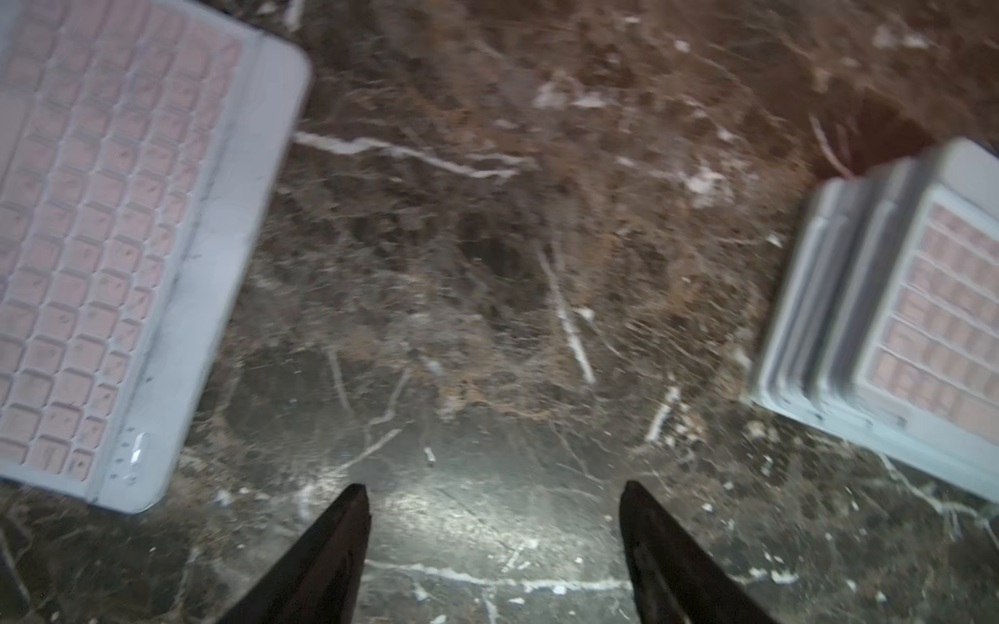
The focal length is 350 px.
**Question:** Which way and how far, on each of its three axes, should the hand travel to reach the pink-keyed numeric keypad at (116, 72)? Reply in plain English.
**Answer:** My fingers reach the pink-keyed numeric keypad at (116, 72) once I move 0.197 m left, 0.106 m up and 0.153 m forward.

